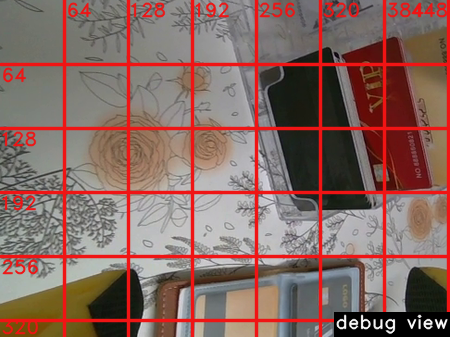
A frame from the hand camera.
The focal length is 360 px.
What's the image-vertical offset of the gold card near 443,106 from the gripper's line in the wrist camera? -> 7 mm up.
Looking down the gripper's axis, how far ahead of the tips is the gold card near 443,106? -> Around 124 mm.
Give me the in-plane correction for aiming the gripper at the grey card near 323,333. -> 35 mm to the right, then 134 mm down.
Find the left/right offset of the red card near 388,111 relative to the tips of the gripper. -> 68 mm to the right.
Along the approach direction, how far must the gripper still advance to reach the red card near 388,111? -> Around 128 mm.
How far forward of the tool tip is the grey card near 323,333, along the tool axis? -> Around 89 mm.
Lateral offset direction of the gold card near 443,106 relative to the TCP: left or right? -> Right.
